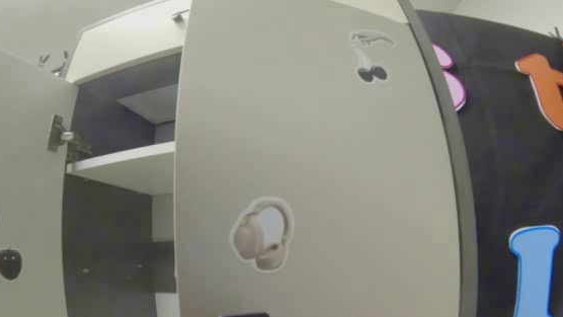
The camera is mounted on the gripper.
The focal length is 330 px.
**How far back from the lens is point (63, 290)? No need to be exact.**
34 cm

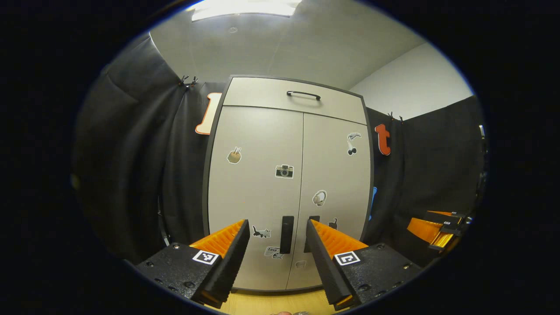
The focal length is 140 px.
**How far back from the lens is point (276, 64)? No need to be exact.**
132 cm

